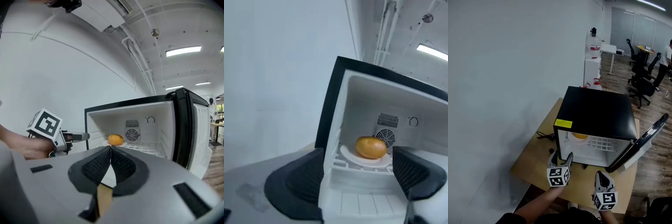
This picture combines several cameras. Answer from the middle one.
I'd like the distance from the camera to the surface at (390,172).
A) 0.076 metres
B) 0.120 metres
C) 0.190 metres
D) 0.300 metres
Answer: C
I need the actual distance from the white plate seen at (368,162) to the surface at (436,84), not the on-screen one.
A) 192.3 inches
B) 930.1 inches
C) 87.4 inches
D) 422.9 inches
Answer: A
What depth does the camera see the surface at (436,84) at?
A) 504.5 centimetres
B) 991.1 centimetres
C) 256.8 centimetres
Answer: C
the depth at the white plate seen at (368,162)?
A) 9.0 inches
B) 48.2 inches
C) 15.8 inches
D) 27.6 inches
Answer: A
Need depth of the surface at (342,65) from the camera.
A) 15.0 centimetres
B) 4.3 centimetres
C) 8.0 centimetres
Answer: A
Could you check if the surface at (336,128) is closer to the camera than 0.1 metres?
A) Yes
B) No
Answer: B
